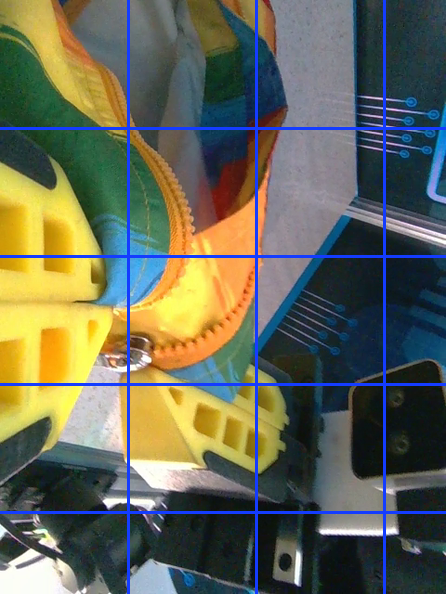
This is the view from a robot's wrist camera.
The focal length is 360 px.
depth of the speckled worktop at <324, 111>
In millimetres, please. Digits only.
581

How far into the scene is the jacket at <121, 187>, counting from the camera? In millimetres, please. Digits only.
84

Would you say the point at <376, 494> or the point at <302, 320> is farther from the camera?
point at <302, 320>

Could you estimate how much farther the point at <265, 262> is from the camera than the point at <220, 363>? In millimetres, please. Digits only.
510

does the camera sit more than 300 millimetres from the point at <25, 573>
yes

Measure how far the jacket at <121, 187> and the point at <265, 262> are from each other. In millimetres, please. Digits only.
559

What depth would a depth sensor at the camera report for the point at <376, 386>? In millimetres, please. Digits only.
151

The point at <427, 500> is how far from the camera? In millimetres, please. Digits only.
120

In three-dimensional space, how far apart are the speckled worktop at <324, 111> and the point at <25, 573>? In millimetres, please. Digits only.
797

